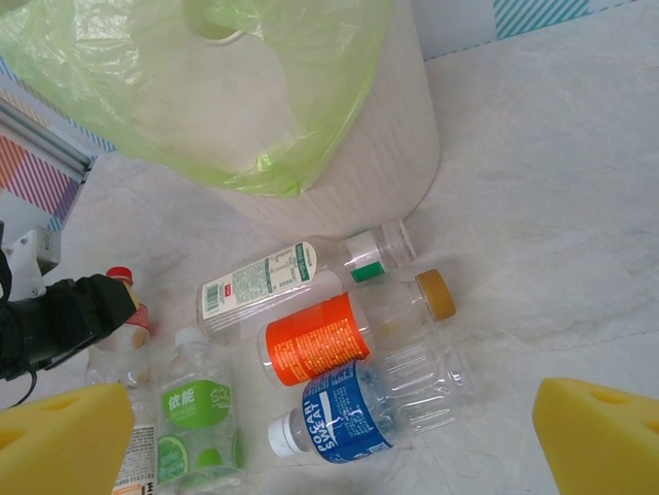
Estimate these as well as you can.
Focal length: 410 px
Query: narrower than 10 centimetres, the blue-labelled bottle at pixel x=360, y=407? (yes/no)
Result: yes
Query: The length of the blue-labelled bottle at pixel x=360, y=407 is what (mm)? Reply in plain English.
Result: Measured end to end, the blue-labelled bottle at pixel x=360, y=407 is approximately 154 millimetres.
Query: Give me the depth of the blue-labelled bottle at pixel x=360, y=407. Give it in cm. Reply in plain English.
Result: Measured from the camera, the blue-labelled bottle at pixel x=360, y=407 is 27.4 centimetres away.
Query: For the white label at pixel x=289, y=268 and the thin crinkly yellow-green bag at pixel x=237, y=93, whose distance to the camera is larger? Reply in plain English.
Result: Measured from the camera, the farther of the white label at pixel x=289, y=268 and the thin crinkly yellow-green bag at pixel x=237, y=93 is the white label.
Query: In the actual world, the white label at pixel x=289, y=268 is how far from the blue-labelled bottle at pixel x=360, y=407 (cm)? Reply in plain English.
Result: Between the white label at pixel x=289, y=268 and the blue-labelled bottle at pixel x=360, y=407, the distance is 13.1 centimetres.
